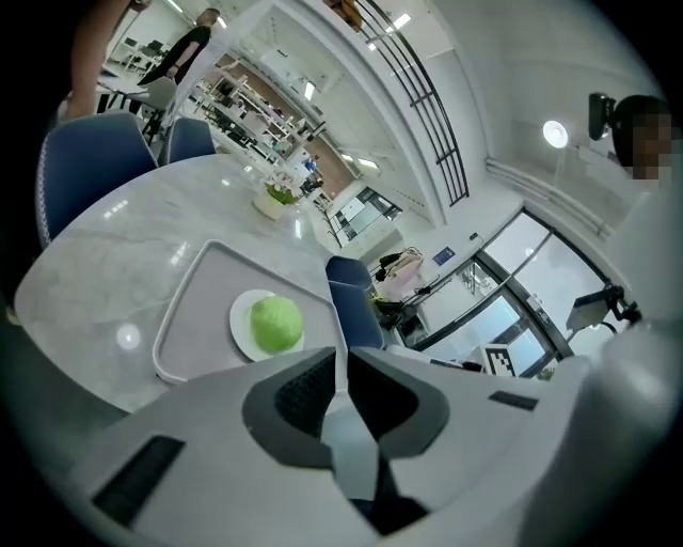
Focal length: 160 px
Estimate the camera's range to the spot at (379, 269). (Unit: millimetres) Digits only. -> 3686
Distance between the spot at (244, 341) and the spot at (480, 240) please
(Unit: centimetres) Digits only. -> 421.6
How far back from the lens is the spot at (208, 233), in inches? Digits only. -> 12.0
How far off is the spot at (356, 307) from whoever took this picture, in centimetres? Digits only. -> 58.7
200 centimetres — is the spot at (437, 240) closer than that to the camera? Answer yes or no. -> No.
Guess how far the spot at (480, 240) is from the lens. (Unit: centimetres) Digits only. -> 283.6
